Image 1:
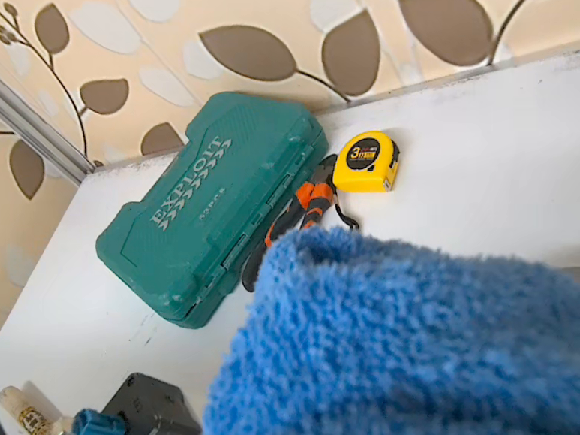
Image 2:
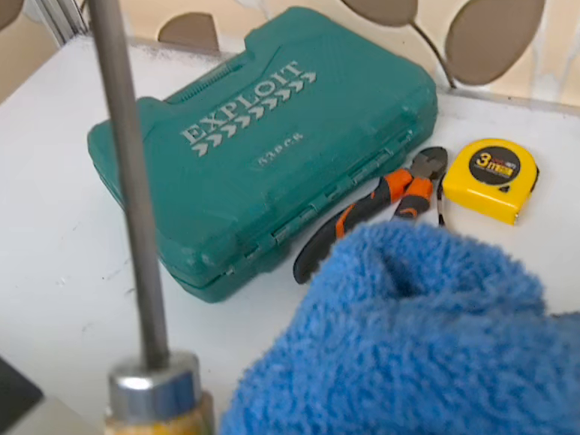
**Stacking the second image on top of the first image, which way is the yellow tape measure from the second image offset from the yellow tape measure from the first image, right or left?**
right

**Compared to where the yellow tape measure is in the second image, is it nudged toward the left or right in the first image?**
left

